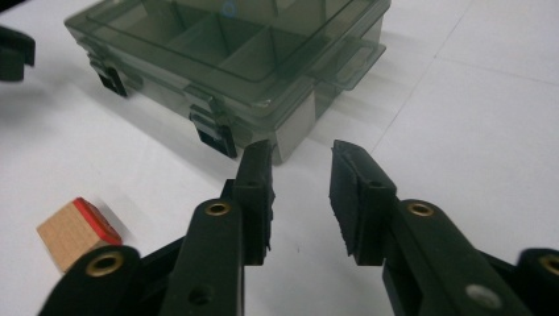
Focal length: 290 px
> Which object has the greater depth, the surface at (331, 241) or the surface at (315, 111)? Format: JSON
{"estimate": "surface at (315, 111)"}
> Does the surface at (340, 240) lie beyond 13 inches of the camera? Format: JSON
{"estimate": false}
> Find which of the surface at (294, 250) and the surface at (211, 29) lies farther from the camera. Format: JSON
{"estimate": "surface at (211, 29)"}
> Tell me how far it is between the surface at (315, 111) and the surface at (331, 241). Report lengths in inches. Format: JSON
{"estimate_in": 3.0}
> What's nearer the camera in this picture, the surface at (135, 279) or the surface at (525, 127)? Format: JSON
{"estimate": "surface at (135, 279)"}
